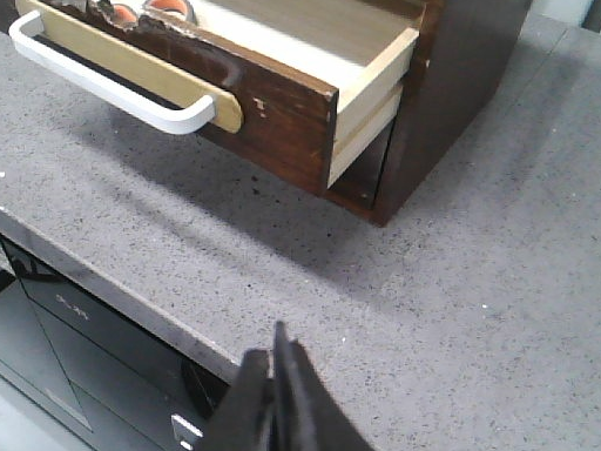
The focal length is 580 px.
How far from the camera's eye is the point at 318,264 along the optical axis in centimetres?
46.5

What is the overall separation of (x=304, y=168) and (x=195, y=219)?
0.567 ft

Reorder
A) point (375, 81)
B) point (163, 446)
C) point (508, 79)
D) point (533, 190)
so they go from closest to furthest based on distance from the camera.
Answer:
point (375, 81), point (533, 190), point (508, 79), point (163, 446)

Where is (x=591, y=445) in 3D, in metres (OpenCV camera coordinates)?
(0.185, 0.141, 0.383)

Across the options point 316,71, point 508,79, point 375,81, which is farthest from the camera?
point 508,79

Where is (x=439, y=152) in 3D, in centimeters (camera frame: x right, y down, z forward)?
(12.5, -6.6, 53.4)

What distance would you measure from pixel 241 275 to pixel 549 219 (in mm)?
273

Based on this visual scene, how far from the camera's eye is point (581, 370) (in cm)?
42.0

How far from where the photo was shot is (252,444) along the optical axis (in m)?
0.078

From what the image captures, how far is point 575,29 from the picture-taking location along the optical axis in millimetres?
737

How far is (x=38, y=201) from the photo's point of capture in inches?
19.23

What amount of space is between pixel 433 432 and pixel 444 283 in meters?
0.123

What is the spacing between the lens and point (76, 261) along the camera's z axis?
1.492ft

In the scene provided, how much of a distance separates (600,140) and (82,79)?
1.616 feet

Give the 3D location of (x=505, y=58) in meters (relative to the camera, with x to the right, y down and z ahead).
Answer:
(0.197, -0.162, 0.579)

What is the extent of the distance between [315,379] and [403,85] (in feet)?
1.072

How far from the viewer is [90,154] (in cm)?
53.3

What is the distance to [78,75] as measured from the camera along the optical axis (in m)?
0.360

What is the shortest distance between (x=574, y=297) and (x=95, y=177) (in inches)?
16.15

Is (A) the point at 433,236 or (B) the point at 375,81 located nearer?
(B) the point at 375,81

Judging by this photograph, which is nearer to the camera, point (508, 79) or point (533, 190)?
point (533, 190)

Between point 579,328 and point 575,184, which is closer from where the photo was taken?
point 579,328

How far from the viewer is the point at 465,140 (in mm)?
581
